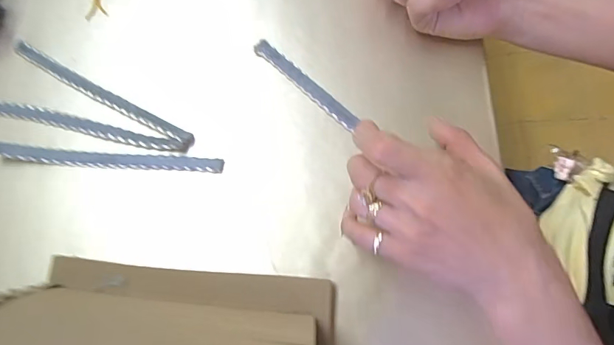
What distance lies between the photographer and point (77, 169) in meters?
0.341

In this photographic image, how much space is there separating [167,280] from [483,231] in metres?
0.214

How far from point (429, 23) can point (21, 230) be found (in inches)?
14.36

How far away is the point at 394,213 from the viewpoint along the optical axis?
25.8 centimetres

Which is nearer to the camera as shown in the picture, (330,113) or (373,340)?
(373,340)

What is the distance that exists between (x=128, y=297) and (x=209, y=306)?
5.6 centimetres

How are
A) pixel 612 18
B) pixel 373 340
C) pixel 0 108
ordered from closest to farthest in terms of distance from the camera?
pixel 373 340 → pixel 612 18 → pixel 0 108

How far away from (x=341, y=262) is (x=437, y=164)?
111 millimetres

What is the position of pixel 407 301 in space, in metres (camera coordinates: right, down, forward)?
(0.069, 0.090, 0.298)

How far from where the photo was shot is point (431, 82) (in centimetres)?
34.8

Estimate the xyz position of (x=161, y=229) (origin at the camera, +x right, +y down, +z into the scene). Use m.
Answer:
(-0.113, 0.045, 0.329)

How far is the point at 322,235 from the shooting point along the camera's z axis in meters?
0.320

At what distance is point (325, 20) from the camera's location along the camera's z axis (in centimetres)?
37.2

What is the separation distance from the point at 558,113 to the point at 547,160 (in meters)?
0.115

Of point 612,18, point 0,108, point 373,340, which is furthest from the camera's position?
point 0,108

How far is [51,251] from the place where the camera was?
12.82 inches

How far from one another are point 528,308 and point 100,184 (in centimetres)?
31.2

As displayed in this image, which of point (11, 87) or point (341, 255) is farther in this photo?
point (11, 87)

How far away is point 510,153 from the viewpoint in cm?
108.9

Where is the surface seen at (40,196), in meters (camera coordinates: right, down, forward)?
(-0.218, 0.020, 0.341)

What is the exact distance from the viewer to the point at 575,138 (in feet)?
3.432

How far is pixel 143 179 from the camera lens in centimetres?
33.9
